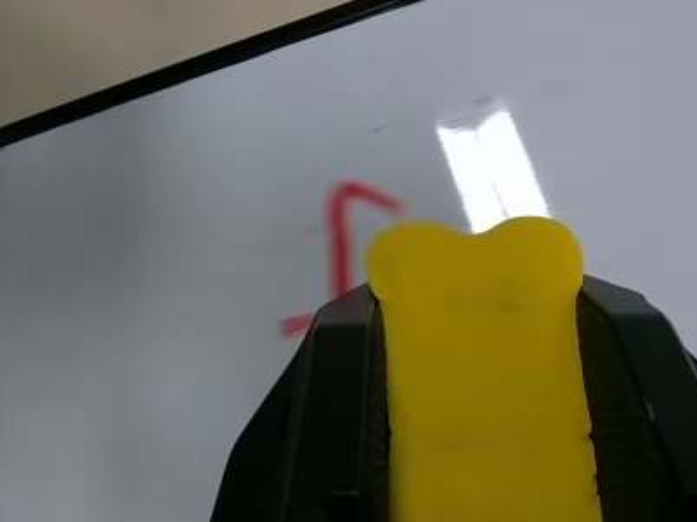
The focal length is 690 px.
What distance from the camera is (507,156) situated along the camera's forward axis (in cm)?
12.1

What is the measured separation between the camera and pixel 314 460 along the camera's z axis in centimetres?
6.5

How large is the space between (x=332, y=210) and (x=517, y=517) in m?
0.067

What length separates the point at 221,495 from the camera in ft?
0.212

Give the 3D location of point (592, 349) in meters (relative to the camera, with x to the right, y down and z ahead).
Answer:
(0.029, 0.011, 0.081)

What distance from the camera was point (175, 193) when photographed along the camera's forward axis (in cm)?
13.1

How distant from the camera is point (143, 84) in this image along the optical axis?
0.140 meters

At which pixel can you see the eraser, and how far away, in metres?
(488, 434), 0.079 metres

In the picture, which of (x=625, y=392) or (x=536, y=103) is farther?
(x=536, y=103)

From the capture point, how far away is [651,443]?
0.206 feet

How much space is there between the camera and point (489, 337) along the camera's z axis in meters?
0.085

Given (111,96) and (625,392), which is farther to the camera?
(111,96)

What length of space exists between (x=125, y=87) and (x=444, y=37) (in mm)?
64

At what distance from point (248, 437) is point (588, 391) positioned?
0.040 metres

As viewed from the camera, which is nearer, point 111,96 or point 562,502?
point 562,502

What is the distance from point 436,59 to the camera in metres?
0.130

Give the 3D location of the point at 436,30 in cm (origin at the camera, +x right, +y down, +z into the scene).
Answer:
(1.7, -4.5, 13.1)

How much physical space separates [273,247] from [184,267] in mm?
16
